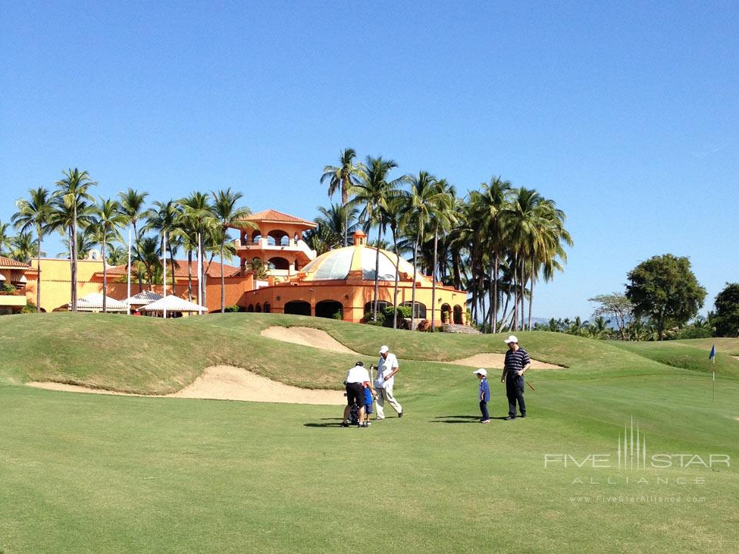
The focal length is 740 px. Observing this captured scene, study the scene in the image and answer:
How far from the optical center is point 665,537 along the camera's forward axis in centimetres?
892

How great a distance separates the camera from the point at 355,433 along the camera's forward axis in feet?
61.1

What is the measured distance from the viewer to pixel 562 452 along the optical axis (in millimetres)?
15844

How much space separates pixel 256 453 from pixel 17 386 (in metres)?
17.6

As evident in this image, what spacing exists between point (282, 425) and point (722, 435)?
11558 millimetres

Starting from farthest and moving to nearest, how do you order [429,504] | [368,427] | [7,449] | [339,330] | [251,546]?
[339,330], [368,427], [7,449], [429,504], [251,546]

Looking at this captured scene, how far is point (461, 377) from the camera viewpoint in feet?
119

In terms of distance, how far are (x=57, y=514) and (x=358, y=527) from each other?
3.85m

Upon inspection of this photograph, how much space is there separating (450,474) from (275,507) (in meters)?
3.46

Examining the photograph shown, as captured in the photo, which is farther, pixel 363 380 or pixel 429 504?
pixel 363 380

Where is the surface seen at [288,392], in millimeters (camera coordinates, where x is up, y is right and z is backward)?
(-5330, -3751, -34263)

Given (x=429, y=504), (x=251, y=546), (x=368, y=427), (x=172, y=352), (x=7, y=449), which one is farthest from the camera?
(x=172, y=352)

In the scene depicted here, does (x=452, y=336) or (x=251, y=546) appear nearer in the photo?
(x=251, y=546)

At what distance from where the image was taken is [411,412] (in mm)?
23964

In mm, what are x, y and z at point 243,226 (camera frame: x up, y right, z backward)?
(5465, -13549, -79799)

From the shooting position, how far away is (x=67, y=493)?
10.4 m

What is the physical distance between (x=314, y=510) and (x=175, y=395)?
76.3 feet

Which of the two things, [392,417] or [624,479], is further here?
[392,417]

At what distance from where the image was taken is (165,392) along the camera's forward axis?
32.0m

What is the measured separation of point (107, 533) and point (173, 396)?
76.5ft

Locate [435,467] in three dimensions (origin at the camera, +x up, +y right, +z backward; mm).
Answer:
(-3372, 1164, -13066)

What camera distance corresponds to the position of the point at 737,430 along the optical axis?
66.4ft

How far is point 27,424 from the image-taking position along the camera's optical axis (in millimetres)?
17247
